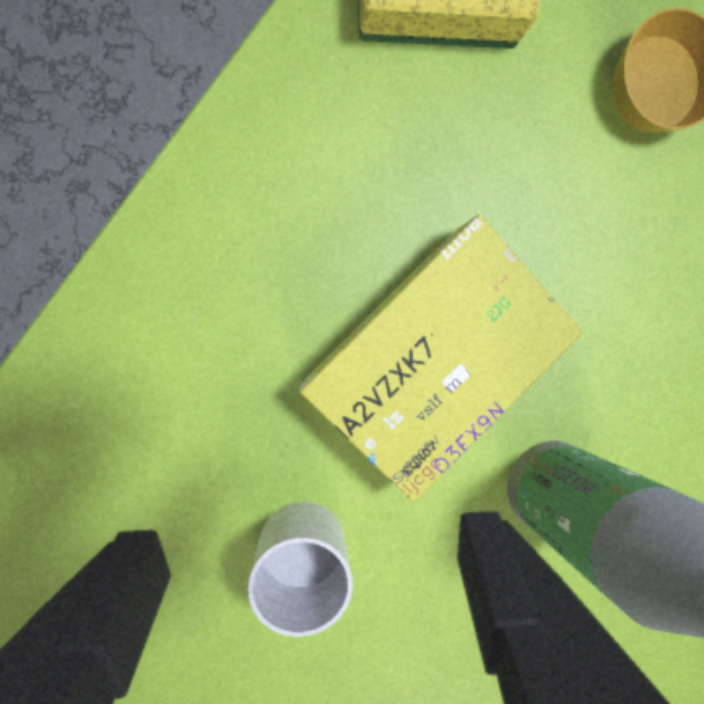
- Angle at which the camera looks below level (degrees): 85 deg
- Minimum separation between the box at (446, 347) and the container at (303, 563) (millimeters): 42 mm
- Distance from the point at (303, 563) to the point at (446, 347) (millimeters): 150 mm
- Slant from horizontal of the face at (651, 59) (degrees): 0 deg
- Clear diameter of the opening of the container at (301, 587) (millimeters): 47 mm
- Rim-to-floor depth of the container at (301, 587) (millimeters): 44 mm
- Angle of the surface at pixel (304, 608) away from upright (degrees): 0 deg
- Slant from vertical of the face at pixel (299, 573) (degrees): 90 deg
